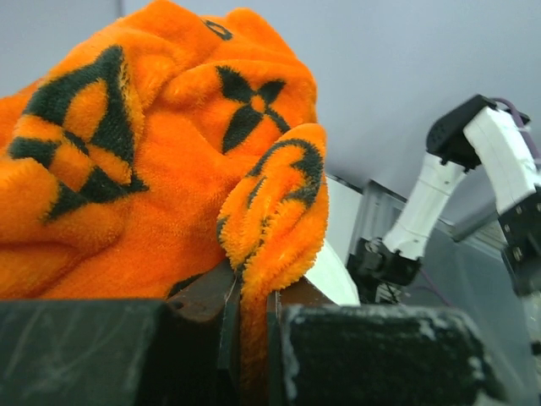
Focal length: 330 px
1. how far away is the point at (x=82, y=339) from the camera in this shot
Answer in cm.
3.0 centimetres.
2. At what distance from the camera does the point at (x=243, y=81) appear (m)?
0.141 metres.
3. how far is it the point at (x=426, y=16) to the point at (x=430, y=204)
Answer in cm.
34.0 centimetres.
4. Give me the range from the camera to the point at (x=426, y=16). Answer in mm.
582 millimetres.
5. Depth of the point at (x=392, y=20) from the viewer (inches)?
23.9 inches.
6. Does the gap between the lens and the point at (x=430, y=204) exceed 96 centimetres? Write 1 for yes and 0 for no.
0
